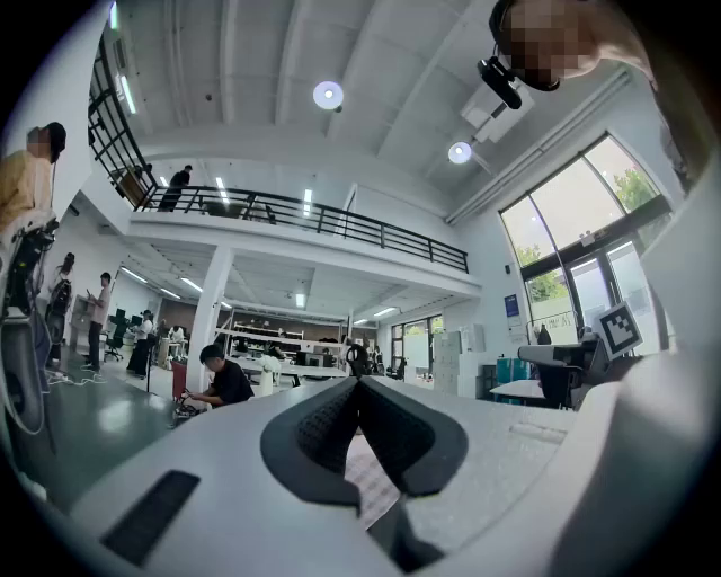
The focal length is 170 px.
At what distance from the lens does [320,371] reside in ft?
8.00

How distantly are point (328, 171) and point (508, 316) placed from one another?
514.9cm

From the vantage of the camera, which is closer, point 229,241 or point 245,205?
point 229,241

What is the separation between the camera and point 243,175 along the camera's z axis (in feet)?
14.92

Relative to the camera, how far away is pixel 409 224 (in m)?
4.00

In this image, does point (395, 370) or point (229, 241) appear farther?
point (395, 370)

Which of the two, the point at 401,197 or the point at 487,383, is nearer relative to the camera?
the point at 487,383

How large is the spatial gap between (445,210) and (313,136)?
13.943ft

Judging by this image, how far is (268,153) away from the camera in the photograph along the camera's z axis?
3.10 m

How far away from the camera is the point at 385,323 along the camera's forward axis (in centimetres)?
632.7

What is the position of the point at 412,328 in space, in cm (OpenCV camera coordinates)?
(195.3, 135.9, 581.7)

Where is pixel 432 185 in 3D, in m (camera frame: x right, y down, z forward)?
(2.290, -3.255, 4.538)

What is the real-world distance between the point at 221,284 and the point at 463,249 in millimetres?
5585

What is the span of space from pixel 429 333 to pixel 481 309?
1.90 meters

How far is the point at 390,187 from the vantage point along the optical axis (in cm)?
392.5

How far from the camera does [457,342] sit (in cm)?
362.1

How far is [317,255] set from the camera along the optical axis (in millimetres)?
2572

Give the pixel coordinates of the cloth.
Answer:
(366, 479)
